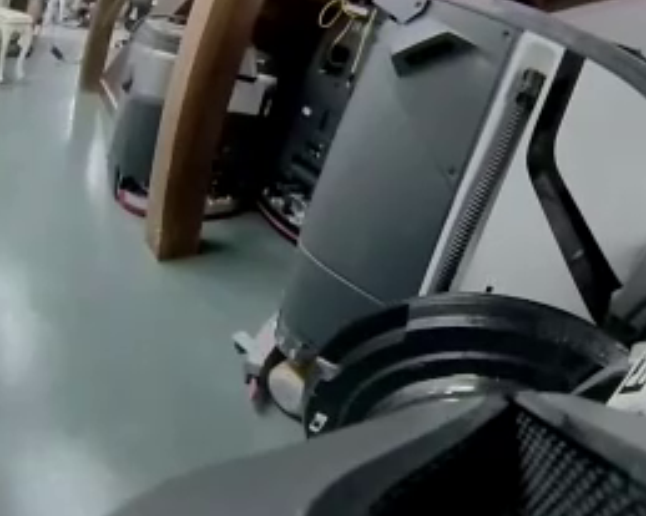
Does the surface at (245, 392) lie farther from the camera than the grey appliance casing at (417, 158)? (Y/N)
Y.
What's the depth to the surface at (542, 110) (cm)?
48.2 centimetres, roughly.
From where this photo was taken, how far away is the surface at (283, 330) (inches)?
Looks like 37.8 inches.
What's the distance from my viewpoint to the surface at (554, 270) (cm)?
Approximately 53.5 centimetres.
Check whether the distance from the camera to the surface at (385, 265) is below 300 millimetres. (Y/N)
N.
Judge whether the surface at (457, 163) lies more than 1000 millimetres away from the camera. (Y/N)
N.
